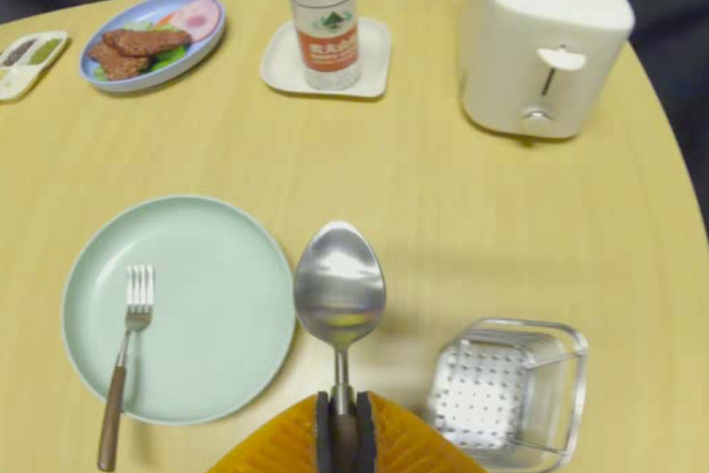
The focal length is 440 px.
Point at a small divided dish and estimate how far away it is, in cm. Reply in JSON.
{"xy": [18, 64], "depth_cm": 49.7}
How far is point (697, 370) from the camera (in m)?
0.276
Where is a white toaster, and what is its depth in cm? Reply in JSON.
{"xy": [540, 47], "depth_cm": 29.7}
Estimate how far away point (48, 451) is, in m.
0.252
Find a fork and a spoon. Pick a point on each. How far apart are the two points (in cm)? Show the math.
Fork: pixel (126, 360), depth ≈ 28.1 cm
Spoon: pixel (340, 289), depth ≈ 15.8 cm
Difference in the image plane ≈ 19.6 cm
Depth difference = 28.1 − 15.8 = 12.3 cm
Distance = √(difference in the image plane² + depth difference²) = √(19.6² + 12.3²) = 23.1 cm
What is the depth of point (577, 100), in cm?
34.0
